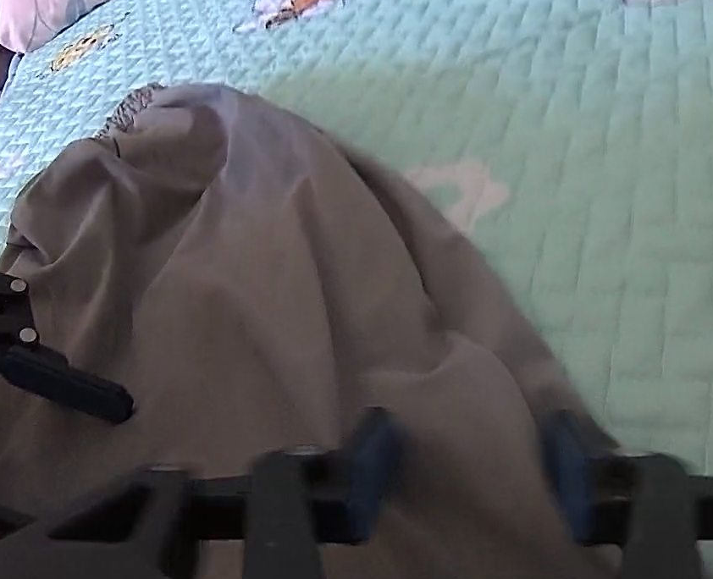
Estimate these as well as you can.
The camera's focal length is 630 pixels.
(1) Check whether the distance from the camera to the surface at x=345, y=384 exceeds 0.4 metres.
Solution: no
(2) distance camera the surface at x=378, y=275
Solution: 21.1 centimetres
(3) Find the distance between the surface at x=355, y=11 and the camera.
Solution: 43.6 centimetres
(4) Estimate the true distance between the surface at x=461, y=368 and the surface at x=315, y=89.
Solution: 26.3 centimetres
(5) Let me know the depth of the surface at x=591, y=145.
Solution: 24.0 centimetres
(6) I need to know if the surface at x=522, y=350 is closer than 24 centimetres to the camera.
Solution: yes
